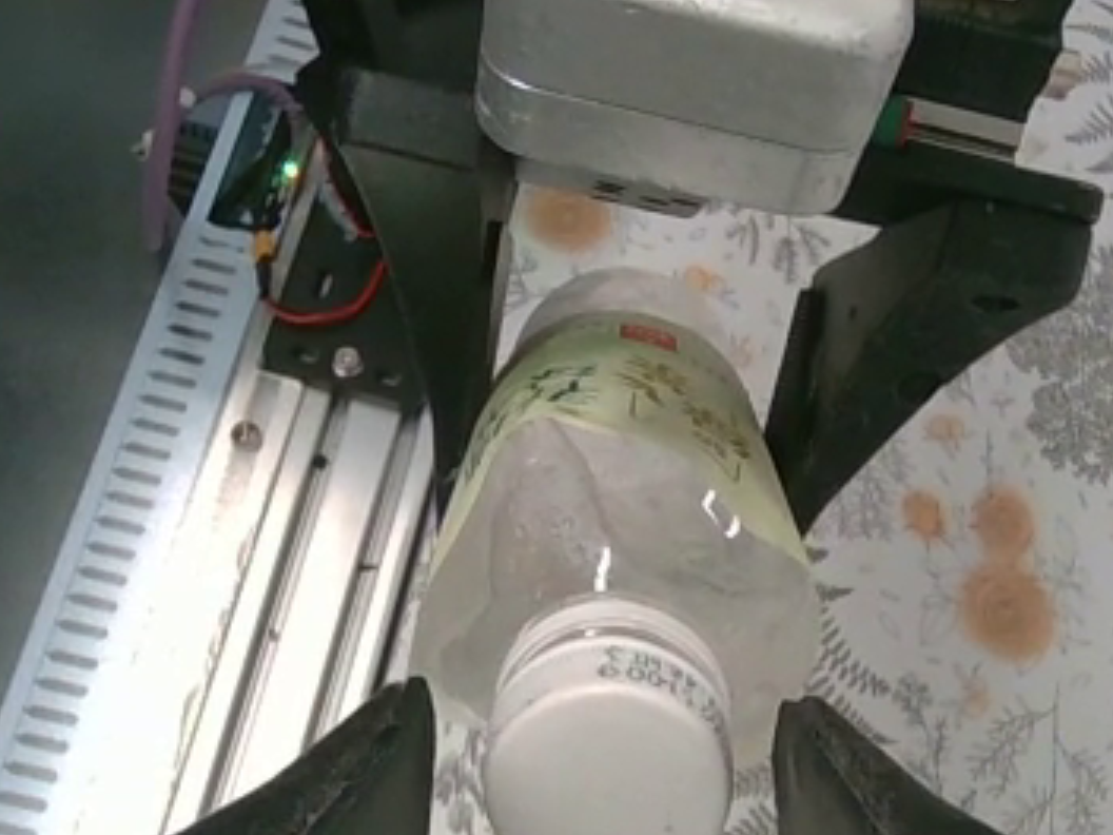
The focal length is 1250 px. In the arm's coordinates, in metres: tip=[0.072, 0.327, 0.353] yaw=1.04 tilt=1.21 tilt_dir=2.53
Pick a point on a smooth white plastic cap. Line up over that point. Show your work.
Smooth white plastic cap: pixel (605, 748)
Spot straight below the gripper: (601, 721)
Offset right in the image ≈ 0.000 m
Offset up in the image ≈ -0.004 m
Image right, in the arm's axes = (cos(yaw), sin(yaw)) = (cos(1.04), sin(1.04)) = (0.506, 0.862)
Image up, in the arm's axes = (-sin(yaw), cos(yaw)) = (-0.862, 0.506)
Move = offset right * image right + offset up * image up = 0.000 * (0.506, 0.862) + (-0.004) * (-0.862, 0.506) = (0.003, -0.002) m
Goal = tip + move = (0.072, 0.327) + (0.003, -0.002) = (0.075, 0.325) m
Length of the move = sqrt(0.003^2 + (-0.002)^2) = 0.004 m
Lined up before the move (within 0.02 m)? 0.004 < 0.02, so yes
